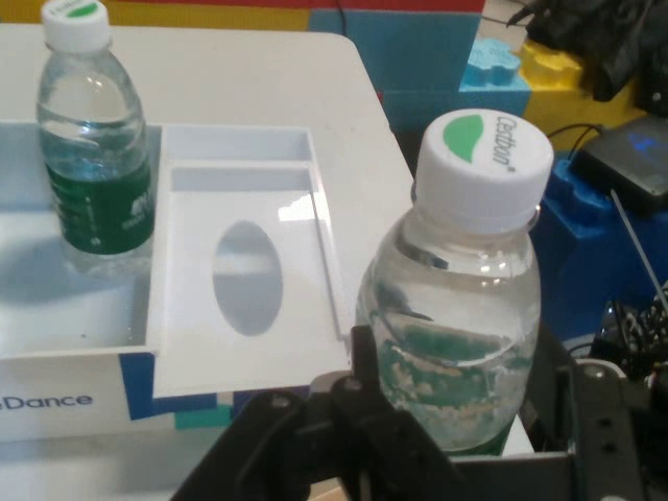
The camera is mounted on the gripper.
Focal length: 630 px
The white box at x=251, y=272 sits 370 millimeters from the camera.
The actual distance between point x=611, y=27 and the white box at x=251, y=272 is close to 1087 millimeters.
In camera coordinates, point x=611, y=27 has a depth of 1192 millimeters.
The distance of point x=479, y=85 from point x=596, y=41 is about 243 millimeters.
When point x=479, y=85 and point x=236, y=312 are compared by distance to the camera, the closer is point x=236, y=312.
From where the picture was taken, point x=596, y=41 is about 1216 millimeters away.
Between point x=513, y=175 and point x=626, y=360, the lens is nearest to point x=513, y=175.
